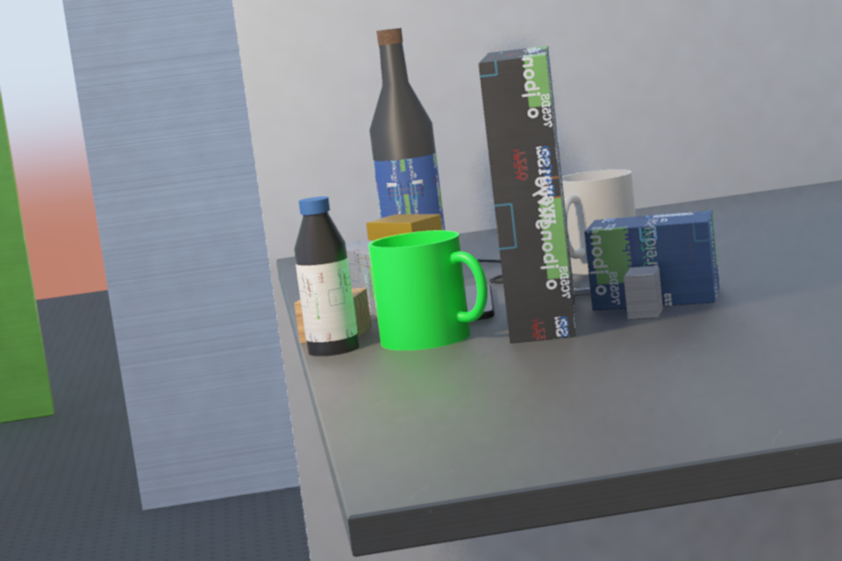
1. Tell me the distance from the viewpoint to the block located at [643, 293]. (Unit: cm)
158 cm
2. Which of the mug located at [424, 289] and the bottle located at [403, 139] is at the greater distance from the camera?
the bottle
3. Next: pixel [568, 159] or pixel [381, 289], which is closer to the camera?
pixel [381, 289]
4. depth check: pixel [150, 273] beyond pixel [316, 395]? Return a boolean.
true
